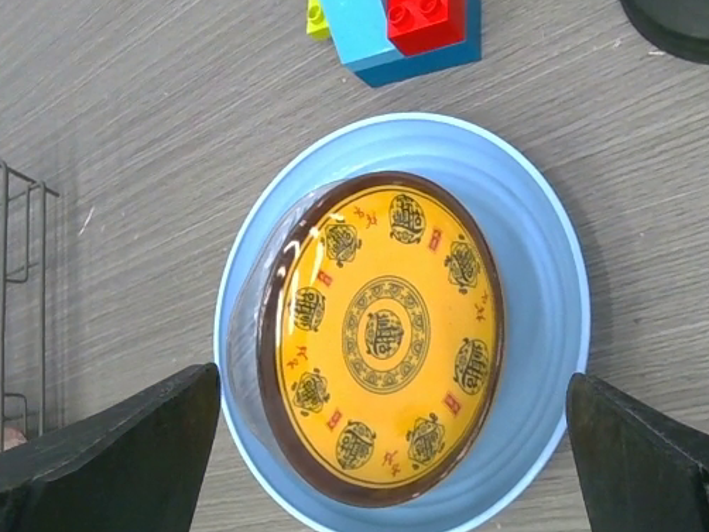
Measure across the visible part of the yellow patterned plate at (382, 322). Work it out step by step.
Real span ≈ 14.8 cm
Edge pixels: (381, 172), (381, 505)
Span in pixels = 505 - 172 = 333 px
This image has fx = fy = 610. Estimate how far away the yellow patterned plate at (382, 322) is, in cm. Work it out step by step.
Distance from the camera = focal length * real span / span in pixels = 610 * 14.8 / 333 = 27.1 cm
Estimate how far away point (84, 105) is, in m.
0.468
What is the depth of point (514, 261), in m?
0.262
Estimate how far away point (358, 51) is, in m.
0.297
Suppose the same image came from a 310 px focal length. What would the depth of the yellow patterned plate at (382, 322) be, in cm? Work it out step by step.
Distance from the camera = focal length * real span / span in pixels = 310 * 14.8 / 333 = 13.8 cm
